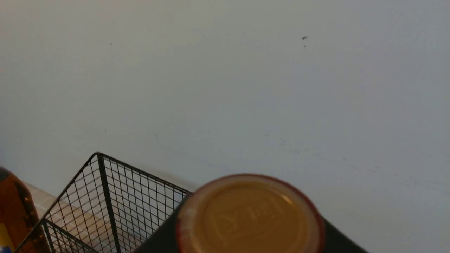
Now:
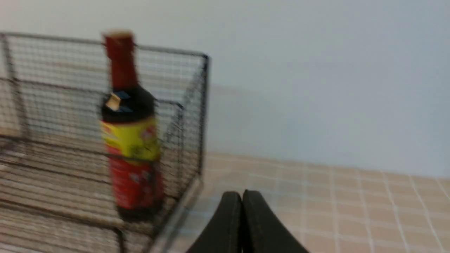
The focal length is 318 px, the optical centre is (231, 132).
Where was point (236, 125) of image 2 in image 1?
out of view
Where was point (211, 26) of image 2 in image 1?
[386, 188]
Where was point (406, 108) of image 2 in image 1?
out of view
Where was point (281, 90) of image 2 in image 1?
out of view
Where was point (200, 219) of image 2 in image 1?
out of view
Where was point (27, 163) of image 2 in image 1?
out of view
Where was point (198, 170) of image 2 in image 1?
out of view
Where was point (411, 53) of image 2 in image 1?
out of view
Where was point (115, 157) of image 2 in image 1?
out of view
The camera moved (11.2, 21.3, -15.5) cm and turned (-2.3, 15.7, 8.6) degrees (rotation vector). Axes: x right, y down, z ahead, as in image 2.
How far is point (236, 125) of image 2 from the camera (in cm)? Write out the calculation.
Match in image 1: out of view, so can't triangulate
Depth by eye ≈ 64.5 cm
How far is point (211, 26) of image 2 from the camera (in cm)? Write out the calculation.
Match in image 1: (386, 188)
Lens distortion: small
Without the rotation = (386, 188) rotated by (2.3, -15.7, -8.6) degrees = (293, 155)
Shift in y = 155 − 26 = 129 px
Pixels from centre = 155 − 132 = 23 px
Depth = (focal length × move down − pixels from centre × move ahead) / shift = (318 × 21.3 − 23 × (-15.5)) / 129 = (6773.4 − (-356.5)) / 129 = 7129.9 / 129 = 55.3 cm
